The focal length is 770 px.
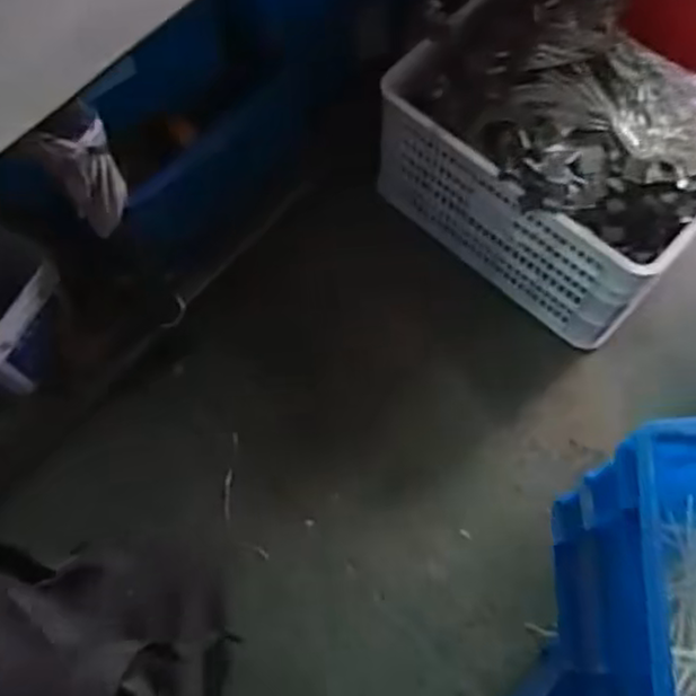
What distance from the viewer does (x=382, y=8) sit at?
4.637ft

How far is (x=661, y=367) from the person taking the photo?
1424mm

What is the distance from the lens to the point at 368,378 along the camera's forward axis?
1.424 metres

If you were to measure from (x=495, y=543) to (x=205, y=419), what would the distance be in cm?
54.4

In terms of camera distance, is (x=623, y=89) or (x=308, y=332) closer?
(x=623, y=89)

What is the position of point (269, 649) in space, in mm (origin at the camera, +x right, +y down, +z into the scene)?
(-128, 481, 1269)

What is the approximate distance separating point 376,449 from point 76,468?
52.5 centimetres

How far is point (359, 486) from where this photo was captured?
1.383 metres

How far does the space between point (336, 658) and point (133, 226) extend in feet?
2.548

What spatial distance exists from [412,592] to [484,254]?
607mm

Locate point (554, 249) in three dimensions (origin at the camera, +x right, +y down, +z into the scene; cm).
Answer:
(33.6, -16.2, 126.9)

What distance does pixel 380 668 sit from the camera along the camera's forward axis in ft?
4.129

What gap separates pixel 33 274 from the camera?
3.994ft

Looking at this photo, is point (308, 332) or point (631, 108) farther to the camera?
point (308, 332)

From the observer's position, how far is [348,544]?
1.352 m

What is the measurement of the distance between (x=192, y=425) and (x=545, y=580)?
0.649 m

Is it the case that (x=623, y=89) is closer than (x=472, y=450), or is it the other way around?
(x=623, y=89)

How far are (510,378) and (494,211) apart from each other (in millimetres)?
316

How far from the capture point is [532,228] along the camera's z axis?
4.147 ft

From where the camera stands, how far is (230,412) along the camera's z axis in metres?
1.400

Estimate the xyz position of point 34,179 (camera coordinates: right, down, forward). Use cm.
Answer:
(-50.9, -27.2, 121.6)
